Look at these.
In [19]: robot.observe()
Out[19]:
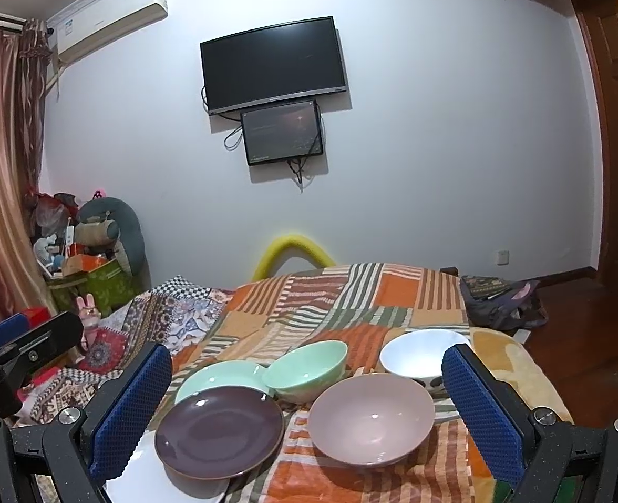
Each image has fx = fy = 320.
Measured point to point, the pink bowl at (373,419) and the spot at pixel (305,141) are 1.37 m apart.
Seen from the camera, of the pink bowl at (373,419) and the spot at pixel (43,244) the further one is the spot at pixel (43,244).
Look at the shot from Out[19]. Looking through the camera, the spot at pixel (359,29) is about 1.41 m away.
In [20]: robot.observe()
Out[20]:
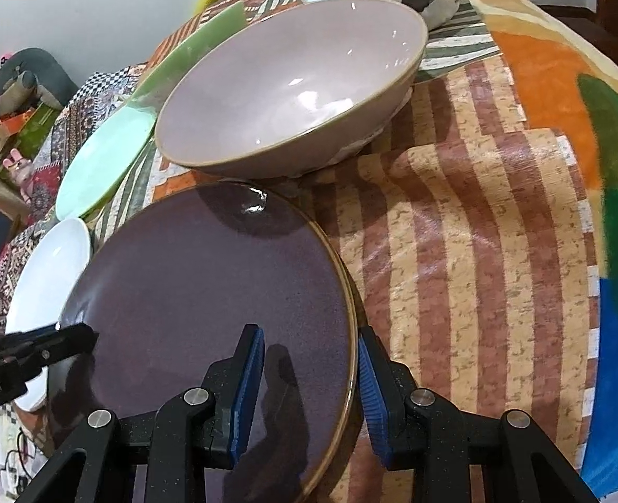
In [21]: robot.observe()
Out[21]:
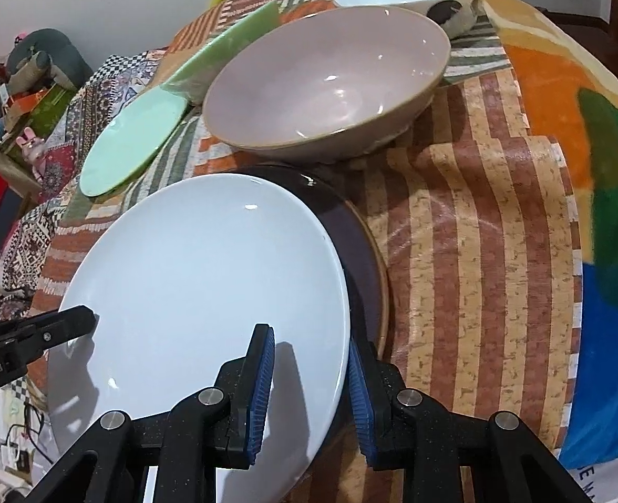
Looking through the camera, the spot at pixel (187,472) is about 0.05 m away.
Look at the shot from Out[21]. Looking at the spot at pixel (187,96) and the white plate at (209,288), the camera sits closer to the white plate at (209,288).
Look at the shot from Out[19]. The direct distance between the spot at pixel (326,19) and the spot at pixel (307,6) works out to 0.17 m.
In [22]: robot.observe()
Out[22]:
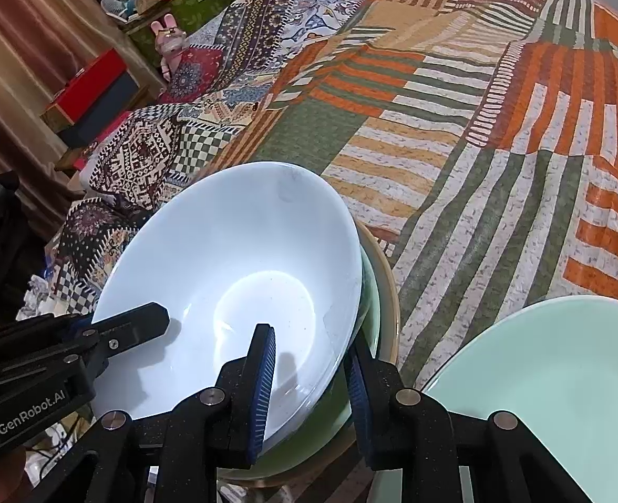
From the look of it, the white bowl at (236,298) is 0.17 m from the camera.
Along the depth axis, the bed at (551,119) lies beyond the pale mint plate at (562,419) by 0.09 m.
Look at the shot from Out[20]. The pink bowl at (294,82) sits 0.20 m from the camera.
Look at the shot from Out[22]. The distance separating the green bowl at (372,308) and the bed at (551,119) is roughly 0.22 m.
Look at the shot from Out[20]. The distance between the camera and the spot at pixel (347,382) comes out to 0.10 m.
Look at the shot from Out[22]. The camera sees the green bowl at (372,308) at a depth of 0.11 m.
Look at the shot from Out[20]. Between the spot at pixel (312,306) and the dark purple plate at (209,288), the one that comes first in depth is the spot at pixel (312,306).
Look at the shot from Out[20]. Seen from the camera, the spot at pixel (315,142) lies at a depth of 0.11 m.
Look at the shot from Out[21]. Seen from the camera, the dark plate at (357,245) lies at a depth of 0.15 m.
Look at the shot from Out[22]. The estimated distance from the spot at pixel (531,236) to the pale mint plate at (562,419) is 0.10 m.
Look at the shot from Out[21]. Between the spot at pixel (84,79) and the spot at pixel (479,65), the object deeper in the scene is the spot at pixel (84,79).
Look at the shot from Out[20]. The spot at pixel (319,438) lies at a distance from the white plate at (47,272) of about 0.33 m.
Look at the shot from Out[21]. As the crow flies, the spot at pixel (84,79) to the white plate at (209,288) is 1.76 m.
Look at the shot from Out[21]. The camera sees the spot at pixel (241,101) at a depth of 0.20 m.
